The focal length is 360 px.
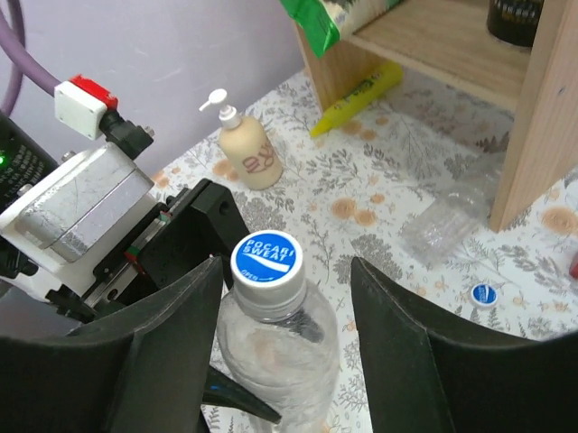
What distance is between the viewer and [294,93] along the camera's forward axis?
77.6cm

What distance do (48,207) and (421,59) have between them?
38.7 cm

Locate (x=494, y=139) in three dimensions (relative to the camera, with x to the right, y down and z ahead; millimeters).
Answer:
(321, -127, 550)

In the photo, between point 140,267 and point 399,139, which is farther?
point 399,139

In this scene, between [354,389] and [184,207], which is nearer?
[184,207]

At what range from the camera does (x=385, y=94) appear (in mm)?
682

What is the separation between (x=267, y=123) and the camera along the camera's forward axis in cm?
75.0

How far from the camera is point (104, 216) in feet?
0.418

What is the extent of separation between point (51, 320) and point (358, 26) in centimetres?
70.3

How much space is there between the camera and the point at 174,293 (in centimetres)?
10.1

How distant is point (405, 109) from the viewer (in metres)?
0.643

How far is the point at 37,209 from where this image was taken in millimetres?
114

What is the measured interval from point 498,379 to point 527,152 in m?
0.380

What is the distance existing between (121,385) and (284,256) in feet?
0.279

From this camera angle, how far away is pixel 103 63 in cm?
62.9

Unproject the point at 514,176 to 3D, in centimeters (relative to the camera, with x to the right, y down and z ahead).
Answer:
(24.0, -4.7, 37.5)

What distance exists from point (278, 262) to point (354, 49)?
608 mm

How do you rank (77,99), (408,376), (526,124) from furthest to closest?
(526,124) → (77,99) → (408,376)

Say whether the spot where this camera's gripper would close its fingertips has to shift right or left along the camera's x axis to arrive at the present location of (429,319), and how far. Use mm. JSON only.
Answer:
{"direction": "right", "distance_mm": 34}

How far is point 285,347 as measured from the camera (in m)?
0.161

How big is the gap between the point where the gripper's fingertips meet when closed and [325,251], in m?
0.394

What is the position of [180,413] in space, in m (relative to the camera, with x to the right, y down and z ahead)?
(-0.029, 0.051, 0.092)

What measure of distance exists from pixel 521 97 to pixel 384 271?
10.53 inches

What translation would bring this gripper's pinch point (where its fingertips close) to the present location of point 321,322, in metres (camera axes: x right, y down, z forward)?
(0.017, 0.029, 0.019)

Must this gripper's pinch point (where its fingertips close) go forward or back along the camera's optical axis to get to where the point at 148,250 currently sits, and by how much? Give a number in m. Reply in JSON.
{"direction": "forward", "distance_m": 0.026}

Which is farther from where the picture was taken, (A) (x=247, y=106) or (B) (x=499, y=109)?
(A) (x=247, y=106)

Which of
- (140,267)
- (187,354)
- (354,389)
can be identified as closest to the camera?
(187,354)
